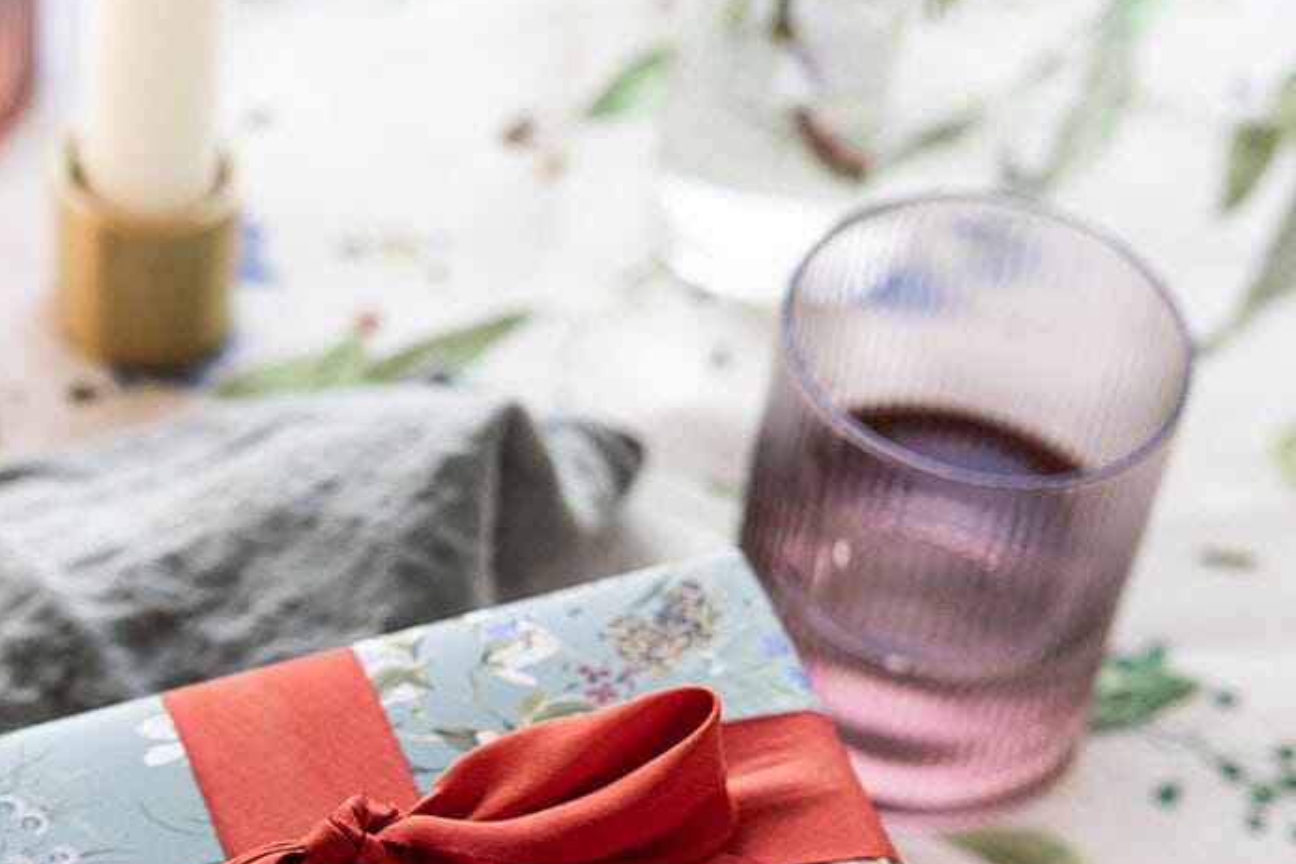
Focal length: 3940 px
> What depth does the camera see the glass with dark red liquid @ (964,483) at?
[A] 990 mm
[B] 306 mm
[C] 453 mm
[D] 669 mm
[D]
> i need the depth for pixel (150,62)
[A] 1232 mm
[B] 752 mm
[B]
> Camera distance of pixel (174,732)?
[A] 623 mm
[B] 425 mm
[A]
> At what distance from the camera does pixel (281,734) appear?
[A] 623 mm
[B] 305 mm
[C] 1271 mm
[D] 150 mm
[A]
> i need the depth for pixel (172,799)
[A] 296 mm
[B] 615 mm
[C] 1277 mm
[B]
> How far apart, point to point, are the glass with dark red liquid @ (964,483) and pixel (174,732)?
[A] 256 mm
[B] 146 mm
[B]
